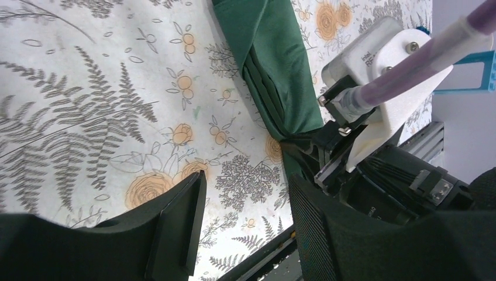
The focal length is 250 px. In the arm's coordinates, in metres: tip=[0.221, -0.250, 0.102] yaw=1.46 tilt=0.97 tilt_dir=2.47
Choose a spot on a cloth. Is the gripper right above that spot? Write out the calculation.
Cloth: pixel (130, 112)
Spot straight below the gripper: (182, 156)
Gap right in the image ≈ -0.041 m
Gap up in the image ≈ 0.038 m
Image right, in the arm's axes = (cos(yaw), sin(yaw)) = (cos(1.46), sin(1.46)) = (0.111, 0.994)
Image up, in the arm's axes = (-sin(yaw), cos(yaw)) = (-0.994, 0.111)
Move = gap right * image right + gap up * image up = -0.041 * (0.111, 0.994) + 0.038 * (-0.994, 0.111) = (-0.042, -0.037) m
Goal = tip + move = (0.221, -0.250) + (-0.042, -0.037) = (0.179, -0.287) m
Distance to move = sqrt((-0.042)^2 + (-0.037)^2) = 0.056 m
Lined up (within 0.02 m)? 0.056 >= 0.02, so no
